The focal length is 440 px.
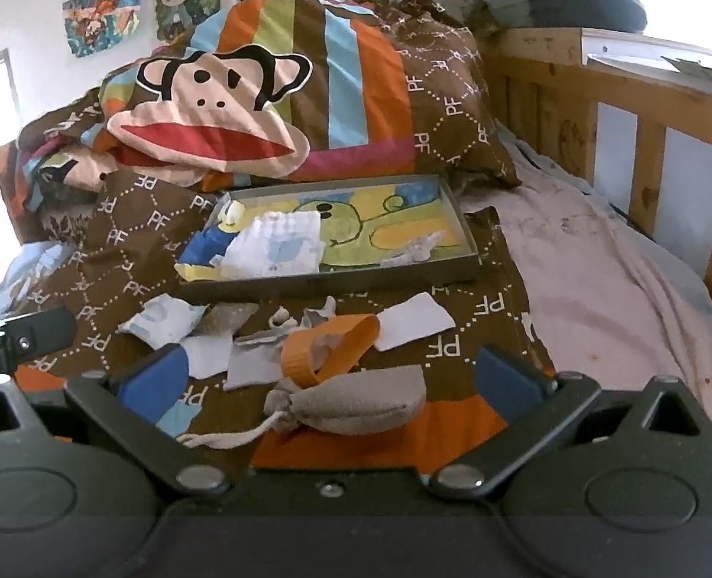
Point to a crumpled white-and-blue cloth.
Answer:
(160,322)

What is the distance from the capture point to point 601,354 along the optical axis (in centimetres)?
35.6

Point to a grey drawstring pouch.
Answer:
[355, 402]

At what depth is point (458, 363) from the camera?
0.376 meters

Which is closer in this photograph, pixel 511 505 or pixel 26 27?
pixel 511 505

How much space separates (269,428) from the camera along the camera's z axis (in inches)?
12.66

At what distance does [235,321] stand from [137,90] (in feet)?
1.711

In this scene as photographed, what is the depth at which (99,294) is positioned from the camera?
1.735ft

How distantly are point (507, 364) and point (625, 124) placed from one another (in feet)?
2.312

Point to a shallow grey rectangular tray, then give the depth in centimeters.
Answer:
(456, 218), 60.9 centimeters

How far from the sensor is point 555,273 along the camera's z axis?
48.3 centimetres

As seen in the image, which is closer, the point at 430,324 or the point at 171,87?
the point at 430,324

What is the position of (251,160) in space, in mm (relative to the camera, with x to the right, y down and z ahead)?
(-173, -212, 706)

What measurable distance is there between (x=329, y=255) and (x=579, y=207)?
391mm

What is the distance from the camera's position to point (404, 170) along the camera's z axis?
71.5 cm

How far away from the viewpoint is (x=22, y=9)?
4.016 ft

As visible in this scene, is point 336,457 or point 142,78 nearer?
point 336,457

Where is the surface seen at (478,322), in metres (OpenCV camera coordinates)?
(0.117, 0.034, 0.420)

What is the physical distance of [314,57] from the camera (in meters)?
0.744

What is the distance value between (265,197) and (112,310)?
32.7 centimetres
